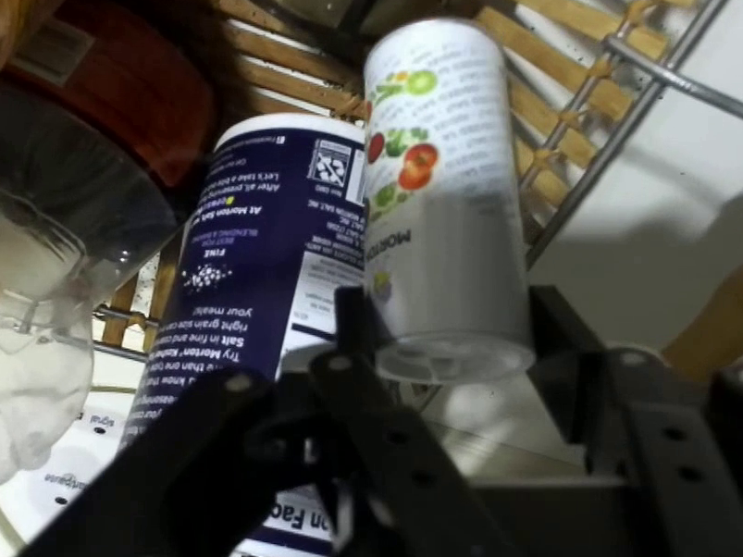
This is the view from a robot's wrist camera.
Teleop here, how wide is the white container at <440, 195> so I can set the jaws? Just about 3.7 cm.
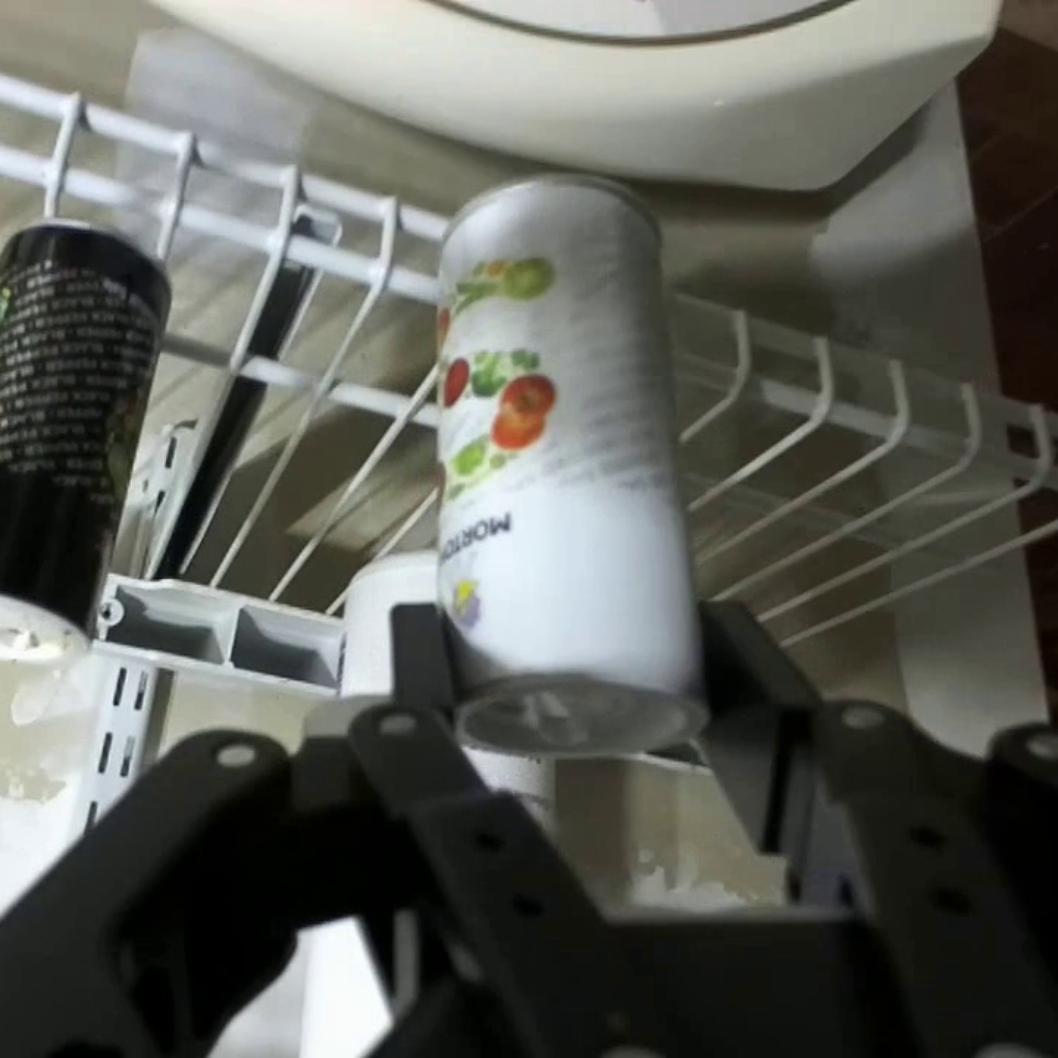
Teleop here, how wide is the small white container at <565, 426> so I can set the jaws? Just about 3.6 cm.
